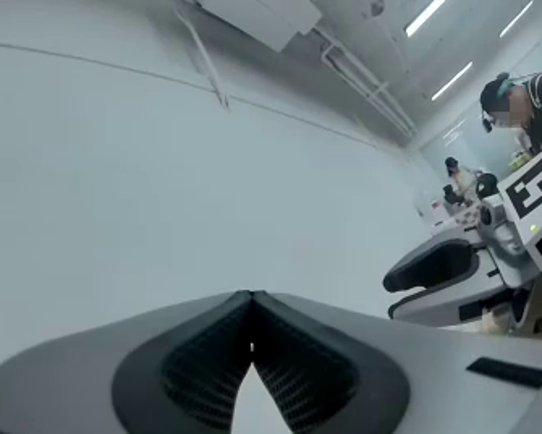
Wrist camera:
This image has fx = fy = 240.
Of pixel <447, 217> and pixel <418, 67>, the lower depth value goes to pixel <447, 217>.
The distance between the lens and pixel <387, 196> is 7 ft.
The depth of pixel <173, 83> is 3 ft.
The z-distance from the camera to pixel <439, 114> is 18 ft.
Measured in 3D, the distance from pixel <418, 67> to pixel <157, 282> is 20 ft.
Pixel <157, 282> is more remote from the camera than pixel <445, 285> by 1 ft.
